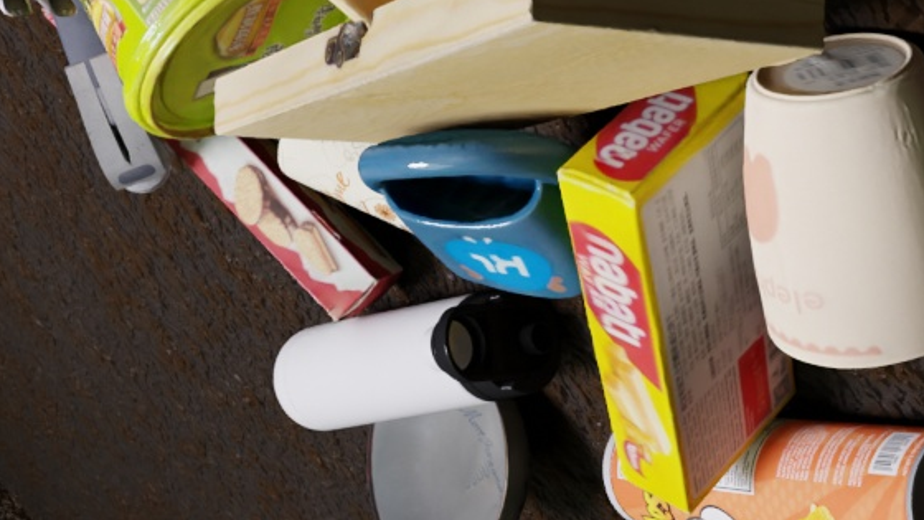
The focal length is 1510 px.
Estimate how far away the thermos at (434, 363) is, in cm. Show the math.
Edges: (273, 390), (562, 332)
Physical size across the view ~ 17.8 cm
Size in pixels = sqrt((562 - 273)**2 + (390 - 332)**2) = 295 px
Distance from the camera = focal length * physical size / size in pixels = 1510 * 17.8 / 295 = 91.1 cm
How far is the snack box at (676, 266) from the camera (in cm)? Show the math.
Edges: (637, 101), (698, 503)
Physical size across the view ~ 18.0 cm
Size in pixels = sqrt((698 - 637)**2 + (503 - 101)**2) = 407 px
Distance from the camera = focal length * physical size / size in pixels = 1510 * 18.0 / 407 = 66.8 cm
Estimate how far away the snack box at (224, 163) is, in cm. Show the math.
Edges: (52, 22), (395, 281)
Physical size across the view ~ 27.2 cm
Size in pixels = sqrt((395 - 52)**2 + (281 - 22)**2) = 430 px
Distance from the camera = focal length * physical size / size in pixels = 1510 * 27.2 / 430 = 95.5 cm
